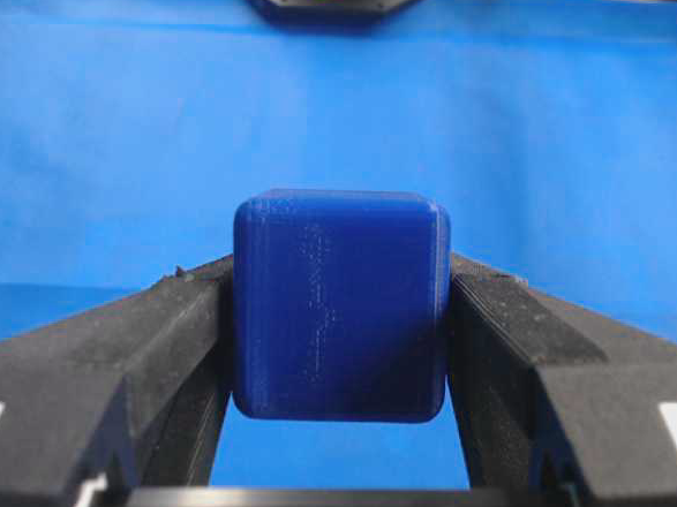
Estimate depth: the spot at pixel (536,453).
=> 0.093 m
camera to the spot at pixel (413,237) distance pls
=> 0.127 m
For the spot at pixel (49,377) and the spot at pixel (239,270), which is farther from the camera?
=> the spot at pixel (239,270)
How far is the spot at pixel (346,127) from where the picture was taken?
=> 0.526 m
Estimate depth: the spot at pixel (667,101).
=> 0.569 m
